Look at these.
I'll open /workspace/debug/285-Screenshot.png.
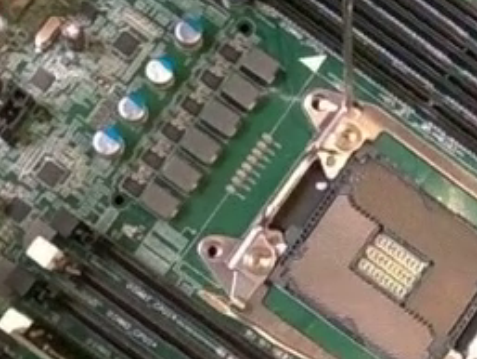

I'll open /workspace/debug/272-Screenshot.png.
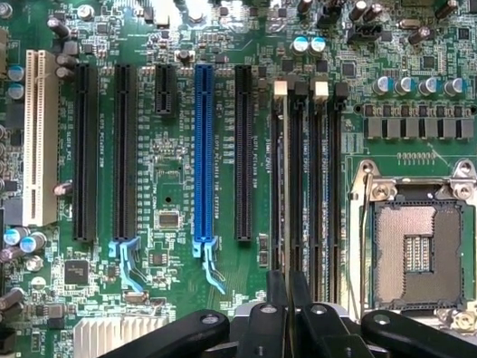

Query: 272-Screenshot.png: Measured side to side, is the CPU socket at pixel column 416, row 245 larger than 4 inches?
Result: no
